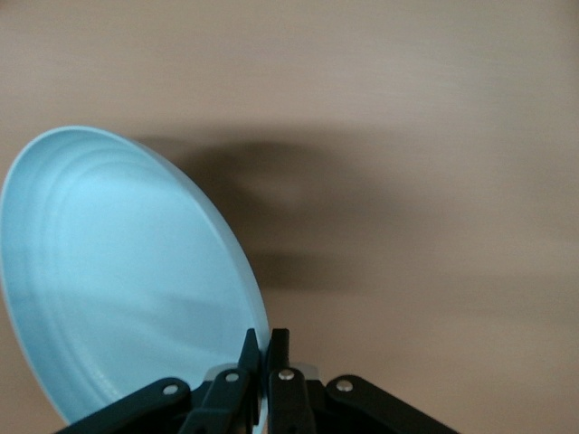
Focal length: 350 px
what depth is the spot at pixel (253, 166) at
approx. 245 mm
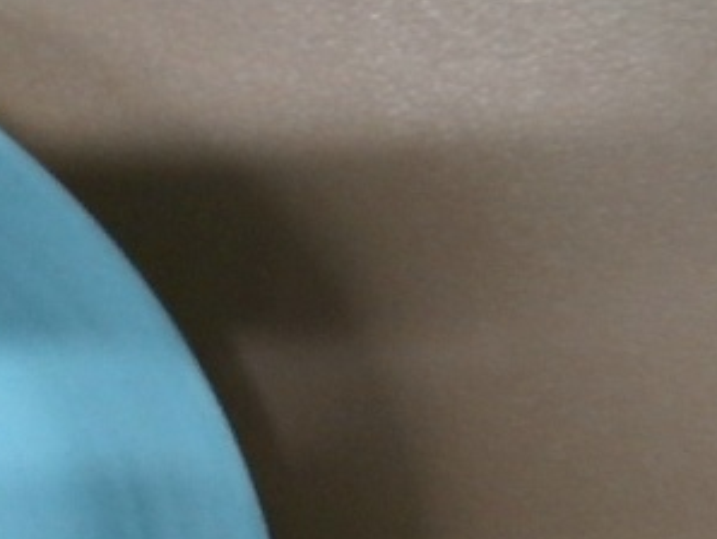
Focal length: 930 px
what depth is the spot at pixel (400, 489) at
approx. 153 mm
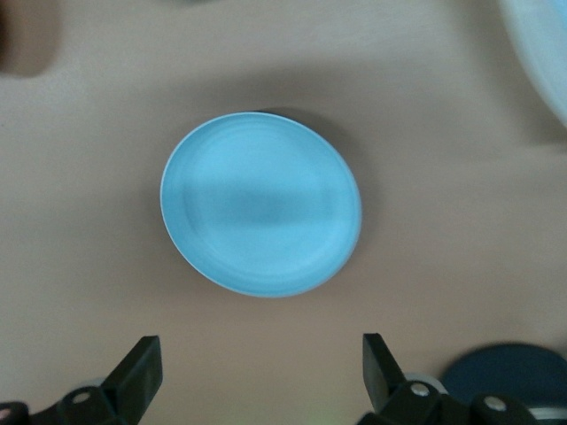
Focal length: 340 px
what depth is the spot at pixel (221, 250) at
approx. 389 mm
